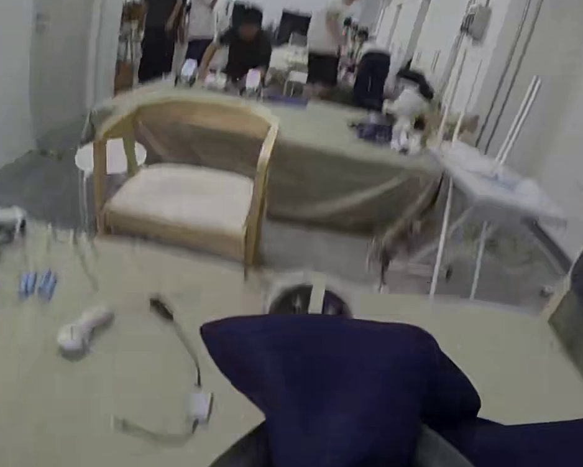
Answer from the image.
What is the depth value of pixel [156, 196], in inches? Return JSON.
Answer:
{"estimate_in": 44.3}
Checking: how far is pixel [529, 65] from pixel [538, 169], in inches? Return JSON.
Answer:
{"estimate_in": 41.5}
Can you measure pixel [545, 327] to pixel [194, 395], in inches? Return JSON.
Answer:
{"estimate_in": 38.0}
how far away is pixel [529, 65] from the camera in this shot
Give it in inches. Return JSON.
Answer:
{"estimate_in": 103.5}
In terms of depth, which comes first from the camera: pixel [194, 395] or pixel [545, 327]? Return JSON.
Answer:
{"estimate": "pixel [194, 395]"}
